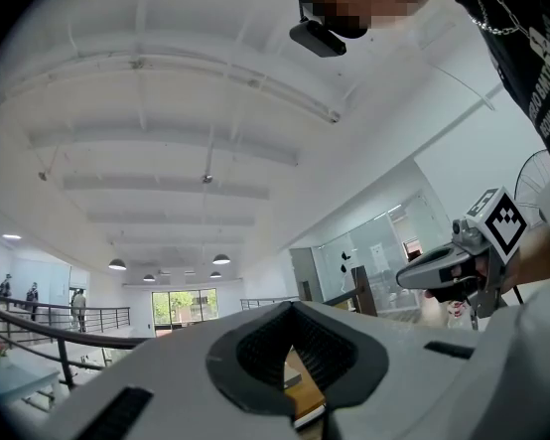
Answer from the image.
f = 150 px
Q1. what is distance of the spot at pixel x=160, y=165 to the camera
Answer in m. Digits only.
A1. 2.73

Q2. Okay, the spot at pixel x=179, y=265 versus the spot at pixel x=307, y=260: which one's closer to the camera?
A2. spot at pixel x=307, y=260

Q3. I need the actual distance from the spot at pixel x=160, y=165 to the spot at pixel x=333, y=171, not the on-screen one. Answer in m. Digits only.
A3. 3.41

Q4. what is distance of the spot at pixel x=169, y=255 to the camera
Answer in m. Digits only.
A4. 6.11

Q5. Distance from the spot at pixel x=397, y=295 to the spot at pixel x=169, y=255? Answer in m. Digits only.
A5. 8.56

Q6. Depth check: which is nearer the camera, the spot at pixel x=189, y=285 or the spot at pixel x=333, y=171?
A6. spot at pixel x=333, y=171

